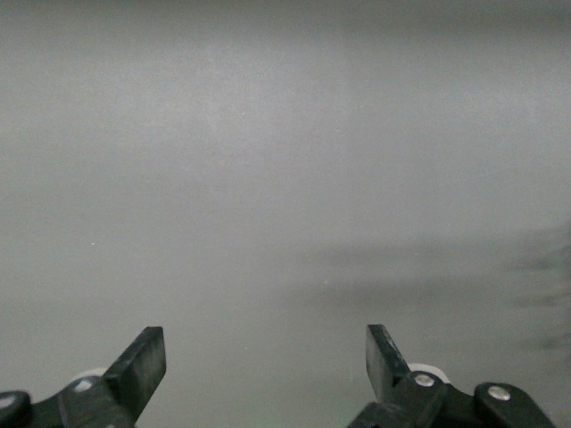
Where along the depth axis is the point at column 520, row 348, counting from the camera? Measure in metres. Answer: 0.603
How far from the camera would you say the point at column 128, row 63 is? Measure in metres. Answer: 0.542
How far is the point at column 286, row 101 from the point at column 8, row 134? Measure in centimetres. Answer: 46.0
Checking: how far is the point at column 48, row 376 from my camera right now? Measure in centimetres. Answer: 63.2
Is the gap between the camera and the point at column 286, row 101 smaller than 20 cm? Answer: No.
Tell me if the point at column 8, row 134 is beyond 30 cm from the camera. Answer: Yes.
